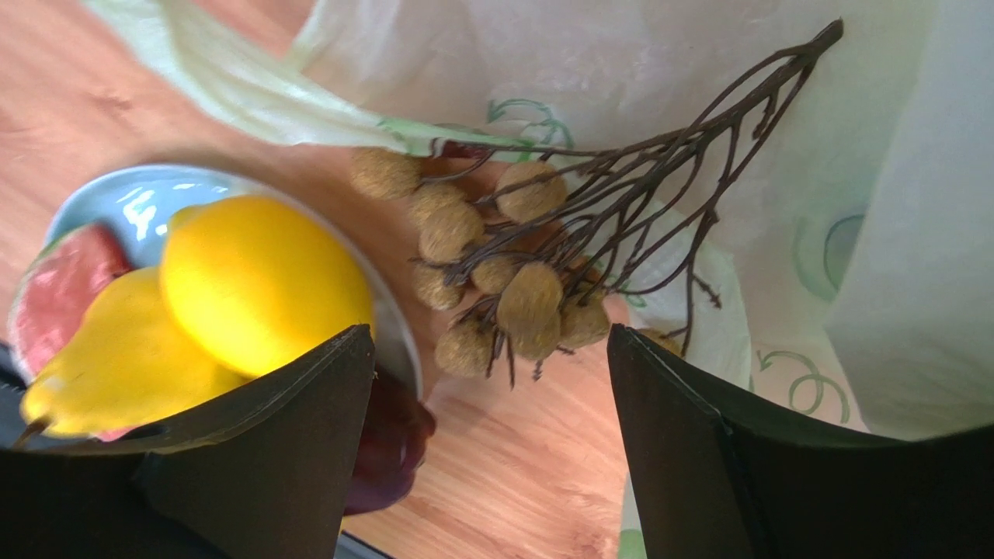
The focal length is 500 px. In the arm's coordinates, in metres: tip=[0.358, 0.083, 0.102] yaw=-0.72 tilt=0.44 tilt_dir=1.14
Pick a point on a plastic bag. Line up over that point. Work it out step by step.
Plastic bag: pixel (700, 71)
Where the gripper would land: (494, 312)
Error right in the image ≈ 0.067 m
Error up in the image ≈ 0.068 m
Image right, in the arm's axes = (cos(yaw), sin(yaw)) = (cos(-0.72), sin(-0.72)) = (0.752, -0.659)
Image up, in the arm's axes = (-sin(yaw), cos(yaw)) = (0.659, 0.752)
Move = error right · image right + error up · image up = 0.067 · (0.752, -0.659) + 0.068 · (0.659, 0.752) = (0.095, 0.007) m
Goal = tip + move = (0.358, 0.083) + (0.095, 0.007) = (0.453, 0.090) m
Distance to move = √(0.095² + 0.007²) = 0.095 m
Lined up before the move (within 0.02 m)? 0.095 ≥ 0.02, so no
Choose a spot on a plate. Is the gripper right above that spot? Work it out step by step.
Plate: pixel (123, 196)
Where the gripper would land: (494, 312)
Error right in the image ≈ -0.184 m
Error up in the image ≈ 0.014 m
Image right, in the arm's axes = (cos(yaw), sin(yaw)) = (cos(-0.72), sin(-0.72)) = (0.752, -0.659)
Image up, in the arm's axes = (-sin(yaw), cos(yaw)) = (0.659, 0.752)
Move = error right · image right + error up · image up = -0.184 · (0.752, -0.659) + 0.014 · (0.659, 0.752) = (-0.129, 0.132) m
Goal = tip + move = (0.358, 0.083) + (-0.129, 0.132) = (0.229, 0.215) m
Distance to move = √((-0.129)² + 0.132²) = 0.185 m
Lined up (within 0.02 m)? 0.185 ≥ 0.02, so no
